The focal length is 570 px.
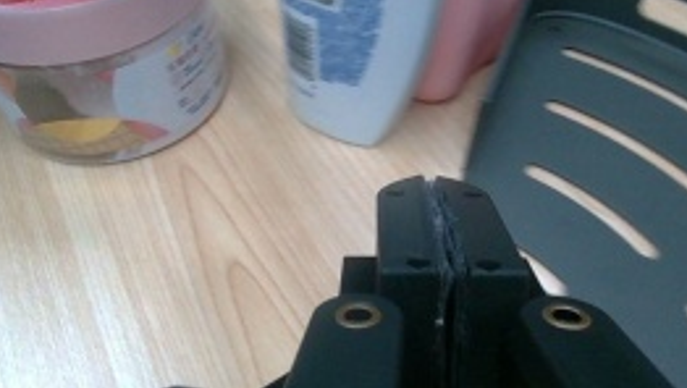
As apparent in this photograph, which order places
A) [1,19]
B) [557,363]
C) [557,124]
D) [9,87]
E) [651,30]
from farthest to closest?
[651,30], [557,124], [9,87], [1,19], [557,363]

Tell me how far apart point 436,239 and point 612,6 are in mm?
242

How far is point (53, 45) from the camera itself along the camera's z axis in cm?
18.3

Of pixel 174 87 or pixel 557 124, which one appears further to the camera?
pixel 557 124

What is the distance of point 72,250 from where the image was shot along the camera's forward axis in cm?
20.5

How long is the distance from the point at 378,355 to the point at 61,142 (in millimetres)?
192

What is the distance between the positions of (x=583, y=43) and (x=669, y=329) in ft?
0.489

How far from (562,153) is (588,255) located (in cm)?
4.9

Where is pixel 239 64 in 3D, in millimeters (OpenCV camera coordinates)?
(-47, -60, 266)

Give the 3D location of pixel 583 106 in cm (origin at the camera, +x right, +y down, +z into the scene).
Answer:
(10.6, -3.9, 24.7)

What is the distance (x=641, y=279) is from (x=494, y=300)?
147 mm

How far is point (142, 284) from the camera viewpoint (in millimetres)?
196

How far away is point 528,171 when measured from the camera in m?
0.225

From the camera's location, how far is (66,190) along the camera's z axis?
0.727 feet

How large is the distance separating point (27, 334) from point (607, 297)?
19.1 cm

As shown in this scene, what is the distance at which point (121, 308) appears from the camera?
0.191 m

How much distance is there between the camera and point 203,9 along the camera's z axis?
0.706ft

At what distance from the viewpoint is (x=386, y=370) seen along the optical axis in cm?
6.1

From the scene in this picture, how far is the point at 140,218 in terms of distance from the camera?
21.3cm

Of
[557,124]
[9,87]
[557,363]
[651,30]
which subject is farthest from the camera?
[651,30]

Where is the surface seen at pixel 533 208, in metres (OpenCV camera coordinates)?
(0.072, 0.006, 0.213)

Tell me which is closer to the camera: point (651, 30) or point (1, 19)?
point (1, 19)

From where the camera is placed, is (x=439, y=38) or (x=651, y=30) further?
(x=651, y=30)
